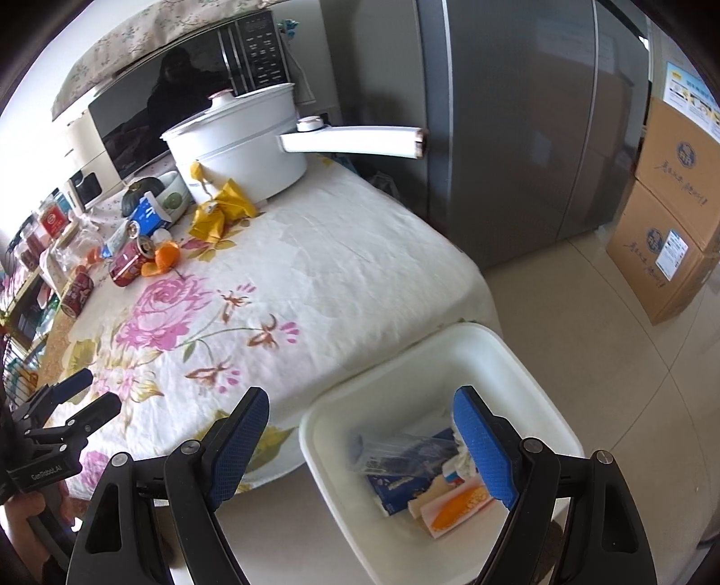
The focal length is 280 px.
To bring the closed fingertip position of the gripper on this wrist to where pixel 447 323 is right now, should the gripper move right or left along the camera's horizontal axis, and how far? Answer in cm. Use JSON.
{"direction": "right", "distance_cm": 8.0}

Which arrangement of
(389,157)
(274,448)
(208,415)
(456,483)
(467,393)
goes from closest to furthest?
(467,393), (208,415), (274,448), (456,483), (389,157)

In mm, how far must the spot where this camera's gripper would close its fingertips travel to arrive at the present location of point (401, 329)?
110

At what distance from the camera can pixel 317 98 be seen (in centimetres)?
68.0

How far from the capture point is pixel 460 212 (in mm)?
440

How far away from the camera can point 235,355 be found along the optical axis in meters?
0.23

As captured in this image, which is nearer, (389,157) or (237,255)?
(237,255)

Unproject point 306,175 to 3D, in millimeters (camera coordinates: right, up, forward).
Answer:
(-97, 247, 435)

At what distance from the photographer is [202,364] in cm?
23.1

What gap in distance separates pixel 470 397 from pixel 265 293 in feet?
0.76

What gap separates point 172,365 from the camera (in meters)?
0.23

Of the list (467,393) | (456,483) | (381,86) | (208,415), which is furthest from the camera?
(381,86)

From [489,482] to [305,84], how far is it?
72.4 centimetres

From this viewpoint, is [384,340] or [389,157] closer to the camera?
[384,340]

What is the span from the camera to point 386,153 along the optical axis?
29.5 centimetres

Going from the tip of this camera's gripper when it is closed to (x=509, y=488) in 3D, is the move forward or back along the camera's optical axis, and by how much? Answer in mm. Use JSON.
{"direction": "back", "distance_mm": 70}

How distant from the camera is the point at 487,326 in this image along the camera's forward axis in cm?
28.0

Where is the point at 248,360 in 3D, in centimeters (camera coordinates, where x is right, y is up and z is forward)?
(-10.1, -3.9, 22.8)

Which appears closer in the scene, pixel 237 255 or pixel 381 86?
pixel 237 255

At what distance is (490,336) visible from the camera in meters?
0.26

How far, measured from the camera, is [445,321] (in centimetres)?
25.0

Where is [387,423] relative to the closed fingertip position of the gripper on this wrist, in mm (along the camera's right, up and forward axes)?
(33, -110, 231)

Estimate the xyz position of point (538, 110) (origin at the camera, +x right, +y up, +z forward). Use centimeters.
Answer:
(30.8, 35.9, 30.6)

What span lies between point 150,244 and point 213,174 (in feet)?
0.52

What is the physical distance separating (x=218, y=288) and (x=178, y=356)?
9.4cm

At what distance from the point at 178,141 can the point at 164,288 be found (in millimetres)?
215

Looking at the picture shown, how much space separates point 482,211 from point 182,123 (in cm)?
56.8
